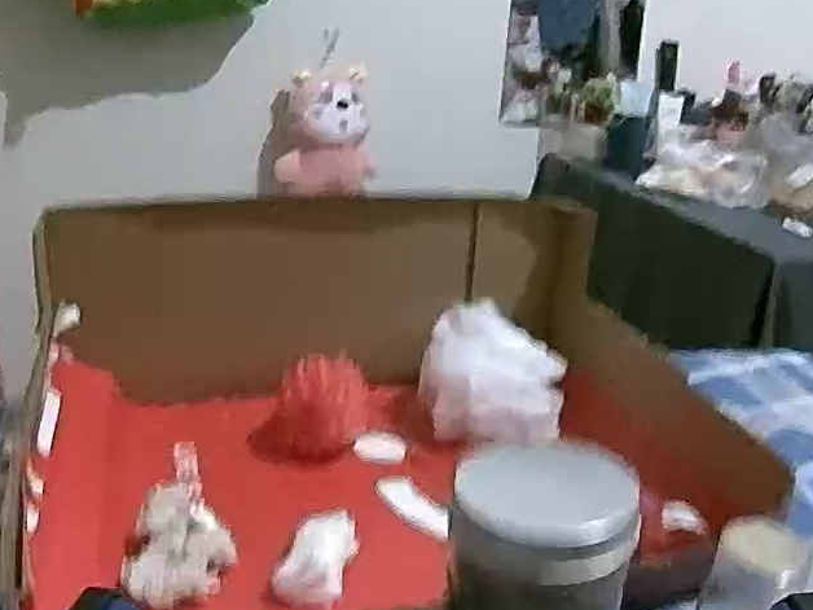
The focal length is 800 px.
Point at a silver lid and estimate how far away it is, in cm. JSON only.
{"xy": [546, 492], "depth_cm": 23.4}
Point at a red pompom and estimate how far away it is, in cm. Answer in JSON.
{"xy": [312, 404], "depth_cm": 44.4}
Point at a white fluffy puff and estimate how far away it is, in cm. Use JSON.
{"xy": [491, 373], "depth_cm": 48.7}
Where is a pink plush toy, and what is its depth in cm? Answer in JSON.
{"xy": [326, 134], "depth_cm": 126.0}
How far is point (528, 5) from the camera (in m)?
1.380
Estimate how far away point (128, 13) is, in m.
1.055
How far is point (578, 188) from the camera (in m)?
1.399
